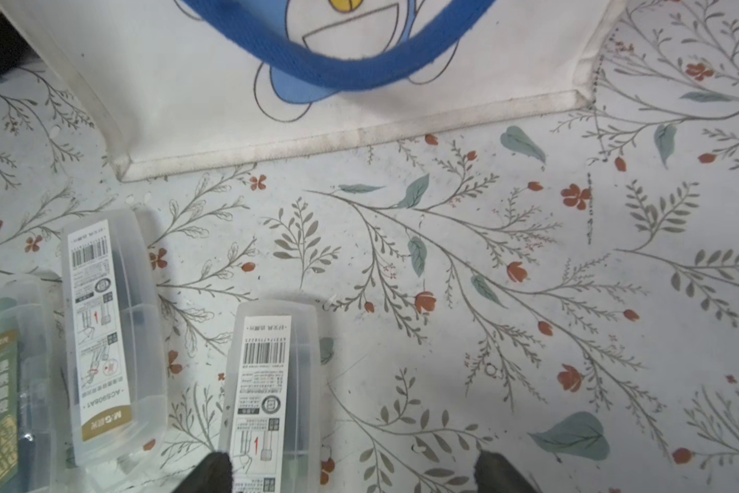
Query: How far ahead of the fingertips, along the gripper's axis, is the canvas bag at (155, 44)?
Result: 136 millimetres
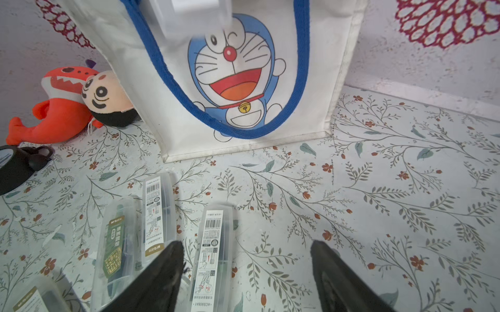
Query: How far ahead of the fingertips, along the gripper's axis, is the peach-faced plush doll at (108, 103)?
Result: 289 millimetres
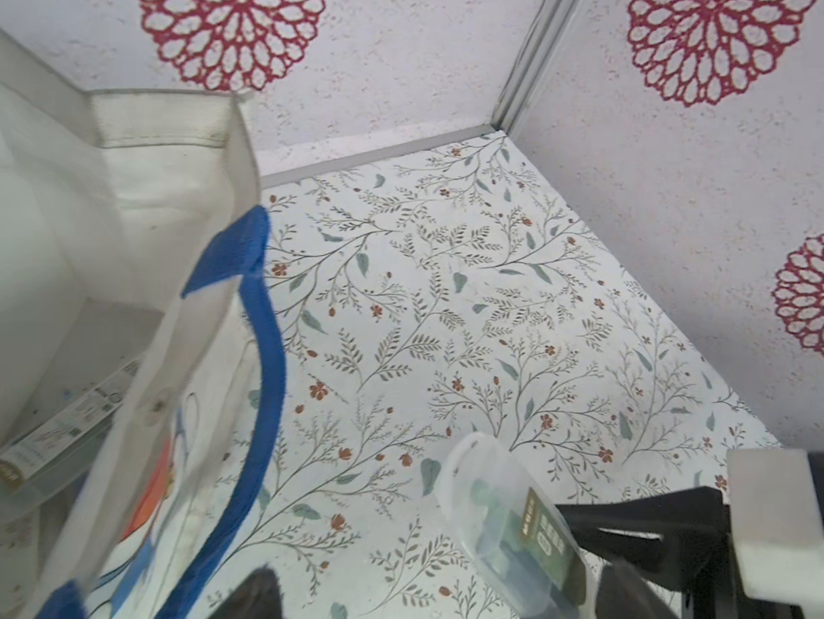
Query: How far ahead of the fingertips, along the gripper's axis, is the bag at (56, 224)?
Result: 218 millimetres
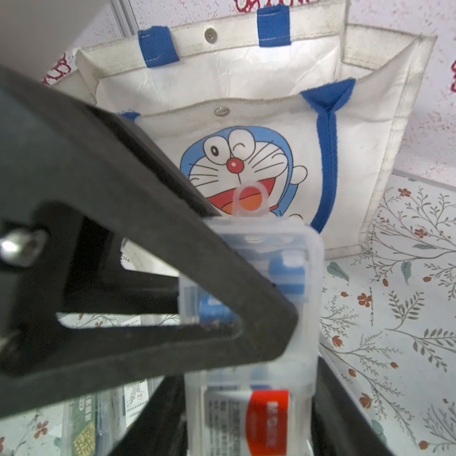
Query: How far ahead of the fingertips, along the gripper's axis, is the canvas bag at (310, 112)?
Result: 163 millimetres
